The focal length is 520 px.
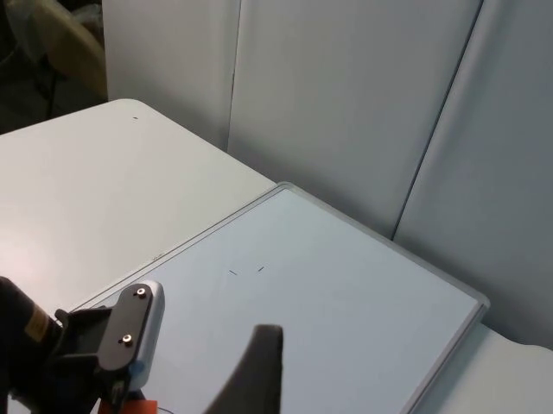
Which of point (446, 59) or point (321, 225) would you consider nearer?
point (446, 59)

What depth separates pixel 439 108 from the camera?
0.73 metres

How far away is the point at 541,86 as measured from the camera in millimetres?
632

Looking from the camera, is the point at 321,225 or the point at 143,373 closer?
the point at 143,373

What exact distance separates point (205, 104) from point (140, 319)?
73.5 cm

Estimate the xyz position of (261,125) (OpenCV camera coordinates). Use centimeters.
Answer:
(-2.6, -17.9, 97.0)

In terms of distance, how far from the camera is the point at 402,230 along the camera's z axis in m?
0.85

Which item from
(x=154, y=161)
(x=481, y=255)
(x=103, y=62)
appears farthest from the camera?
(x=103, y=62)

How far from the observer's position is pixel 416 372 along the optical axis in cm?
65.6

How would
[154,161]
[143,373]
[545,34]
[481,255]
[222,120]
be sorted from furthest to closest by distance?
1. [222,120]
2. [154,161]
3. [481,255]
4. [545,34]
5. [143,373]

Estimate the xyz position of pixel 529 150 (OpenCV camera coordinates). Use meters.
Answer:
(0.321, -0.091, 0.672)

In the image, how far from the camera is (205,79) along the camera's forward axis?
102.1 centimetres

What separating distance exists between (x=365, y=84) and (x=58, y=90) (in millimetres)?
1739

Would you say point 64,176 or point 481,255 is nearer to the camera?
point 481,255

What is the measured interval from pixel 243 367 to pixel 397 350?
620 mm

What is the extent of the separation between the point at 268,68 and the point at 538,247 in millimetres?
508

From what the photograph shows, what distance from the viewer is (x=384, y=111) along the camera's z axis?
30.96 inches

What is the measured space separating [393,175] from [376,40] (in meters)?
0.20

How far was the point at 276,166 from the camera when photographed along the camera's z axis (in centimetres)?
99.0

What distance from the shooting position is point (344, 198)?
91.0 cm

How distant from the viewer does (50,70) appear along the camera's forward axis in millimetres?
2034

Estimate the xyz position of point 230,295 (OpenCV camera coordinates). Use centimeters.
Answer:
(-6.1, 9.9, 70.7)

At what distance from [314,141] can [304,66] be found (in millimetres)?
124
